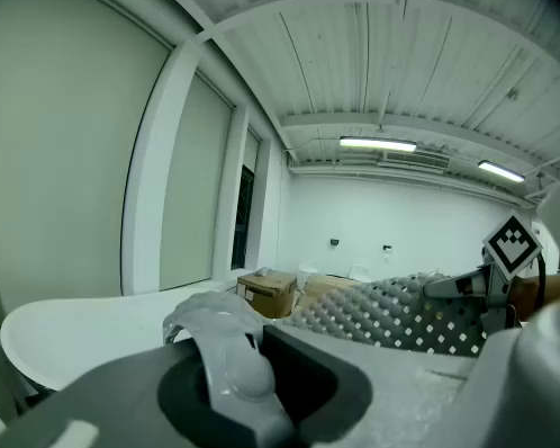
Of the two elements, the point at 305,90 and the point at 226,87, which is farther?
the point at 305,90

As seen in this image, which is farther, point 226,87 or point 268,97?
point 268,97

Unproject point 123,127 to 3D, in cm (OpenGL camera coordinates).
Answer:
(-94.8, 64.7, -73.2)

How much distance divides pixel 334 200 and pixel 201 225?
8.534 feet

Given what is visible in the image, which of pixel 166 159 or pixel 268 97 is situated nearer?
pixel 166 159

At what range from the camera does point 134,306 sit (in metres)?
0.689

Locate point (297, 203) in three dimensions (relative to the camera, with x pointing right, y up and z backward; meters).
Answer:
(0.355, 0.422, -3.462)

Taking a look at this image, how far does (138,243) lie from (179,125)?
0.984 m

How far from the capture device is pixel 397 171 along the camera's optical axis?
2630 millimetres

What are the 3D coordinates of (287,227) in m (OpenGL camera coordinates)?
(0.150, -0.078, -3.450)

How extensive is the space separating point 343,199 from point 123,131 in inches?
131.94

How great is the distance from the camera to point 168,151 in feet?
3.130

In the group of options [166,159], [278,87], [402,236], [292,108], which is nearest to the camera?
[166,159]

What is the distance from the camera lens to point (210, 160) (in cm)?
154.4

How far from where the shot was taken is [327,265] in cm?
322.7

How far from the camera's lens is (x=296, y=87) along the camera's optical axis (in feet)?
5.626

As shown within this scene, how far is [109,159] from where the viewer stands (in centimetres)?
68.8

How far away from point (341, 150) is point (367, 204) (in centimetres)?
110.1

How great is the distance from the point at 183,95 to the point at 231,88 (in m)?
0.672

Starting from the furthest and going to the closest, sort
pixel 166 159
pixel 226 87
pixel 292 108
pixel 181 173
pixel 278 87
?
pixel 292 108, pixel 278 87, pixel 226 87, pixel 181 173, pixel 166 159

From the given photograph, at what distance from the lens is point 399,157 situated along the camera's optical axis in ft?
8.401

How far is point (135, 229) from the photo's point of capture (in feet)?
2.562

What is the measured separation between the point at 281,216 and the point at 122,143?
2.560m
